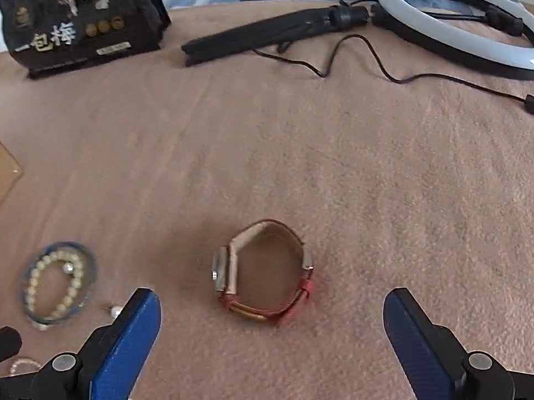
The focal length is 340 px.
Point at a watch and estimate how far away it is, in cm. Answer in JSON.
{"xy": [224, 268], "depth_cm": 18.7}
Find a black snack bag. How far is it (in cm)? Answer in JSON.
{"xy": [89, 9], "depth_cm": 31.9}
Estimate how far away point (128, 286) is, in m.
0.206
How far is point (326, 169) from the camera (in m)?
0.239
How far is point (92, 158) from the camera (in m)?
0.278
